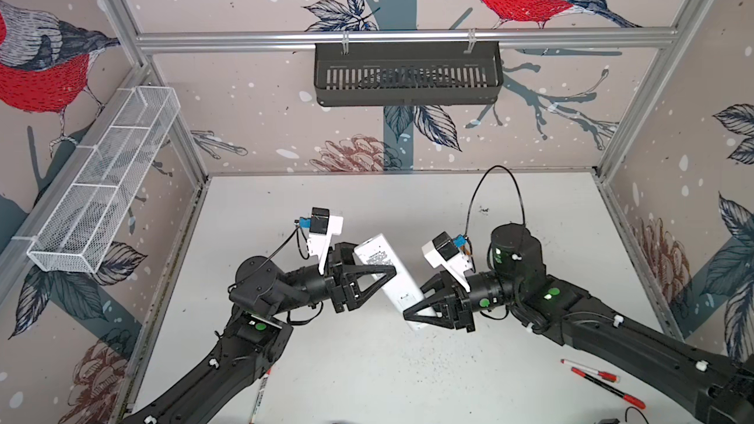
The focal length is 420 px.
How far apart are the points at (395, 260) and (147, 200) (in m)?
0.731
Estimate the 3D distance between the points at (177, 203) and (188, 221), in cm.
6.2
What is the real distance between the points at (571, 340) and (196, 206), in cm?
107.5
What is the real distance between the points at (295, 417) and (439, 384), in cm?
28.9
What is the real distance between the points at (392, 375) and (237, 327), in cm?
38.6
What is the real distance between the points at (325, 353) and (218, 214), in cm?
51.6
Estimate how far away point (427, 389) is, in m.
0.851
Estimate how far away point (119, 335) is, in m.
0.920
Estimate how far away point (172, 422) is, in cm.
45.5
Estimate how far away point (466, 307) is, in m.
0.623
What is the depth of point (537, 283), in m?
0.635
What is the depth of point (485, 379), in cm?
86.6
